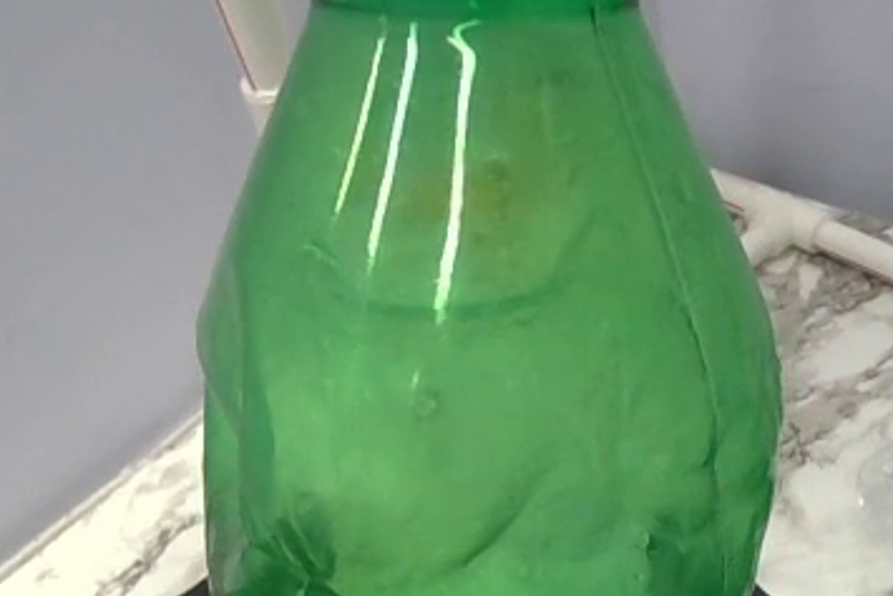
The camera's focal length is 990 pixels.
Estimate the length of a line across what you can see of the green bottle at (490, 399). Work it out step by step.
True span ≈ 5.0 cm
Opposite edges: (207, 399), (778, 399)
Apparent span = 778 - 207 = 571 px
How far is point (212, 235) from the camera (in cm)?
73.4
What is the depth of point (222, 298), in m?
0.082
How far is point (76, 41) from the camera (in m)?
0.602
